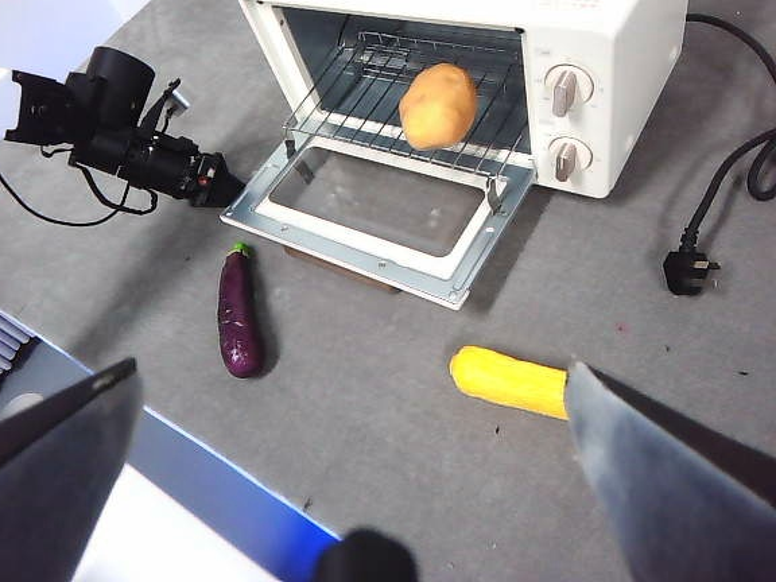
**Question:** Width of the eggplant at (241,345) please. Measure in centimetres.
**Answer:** 3.3 cm

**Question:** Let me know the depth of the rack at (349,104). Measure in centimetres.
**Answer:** 69.5 cm

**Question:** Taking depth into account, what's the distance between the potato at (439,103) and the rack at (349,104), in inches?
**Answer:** 7.8 in

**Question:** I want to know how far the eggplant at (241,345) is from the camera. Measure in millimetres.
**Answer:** 553 mm

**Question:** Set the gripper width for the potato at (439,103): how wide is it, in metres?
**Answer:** 0.069 m

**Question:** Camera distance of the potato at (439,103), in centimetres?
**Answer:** 51.9 cm

